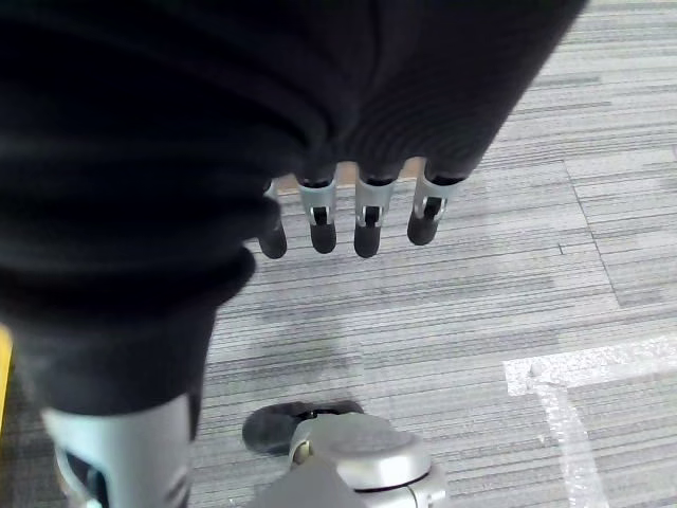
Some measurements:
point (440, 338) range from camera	54.6 centimeters.
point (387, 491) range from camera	23.7 centimeters.
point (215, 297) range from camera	6.4 centimeters.
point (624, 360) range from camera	52.9 centimeters.
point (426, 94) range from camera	7.5 centimeters.
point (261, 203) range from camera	6.4 centimeters.
